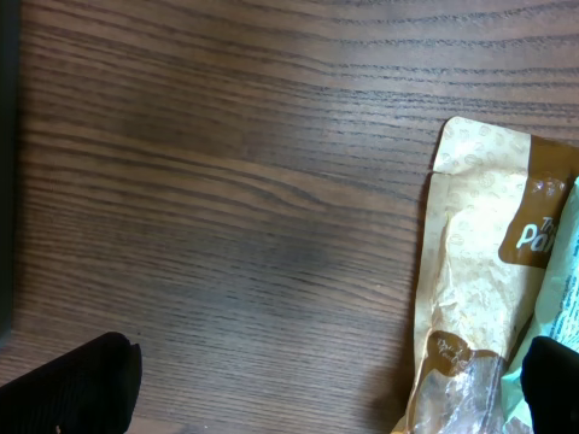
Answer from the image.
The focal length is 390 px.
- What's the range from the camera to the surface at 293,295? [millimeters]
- 210 mm.
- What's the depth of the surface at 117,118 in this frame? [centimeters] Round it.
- 19 cm.
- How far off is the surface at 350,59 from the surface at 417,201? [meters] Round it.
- 0.08 m.
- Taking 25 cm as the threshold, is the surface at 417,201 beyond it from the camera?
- Nope.
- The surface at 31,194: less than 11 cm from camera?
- Nope.
